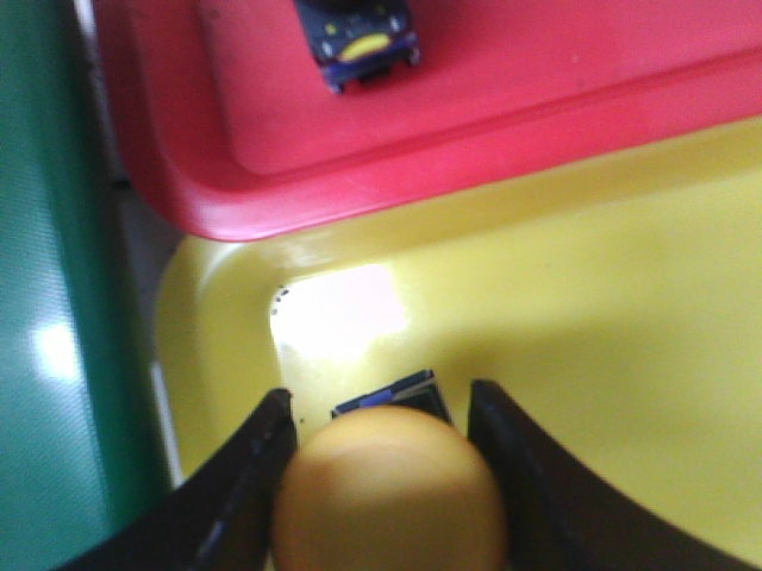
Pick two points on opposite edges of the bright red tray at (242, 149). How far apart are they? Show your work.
Actual size ≈ 16.0 cm
Edge pixels: (114, 120), (735, 120)
Size in the image = 735 - 114 = 621 px
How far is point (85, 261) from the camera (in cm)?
12.9
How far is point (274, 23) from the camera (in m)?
0.195
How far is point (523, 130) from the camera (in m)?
0.156
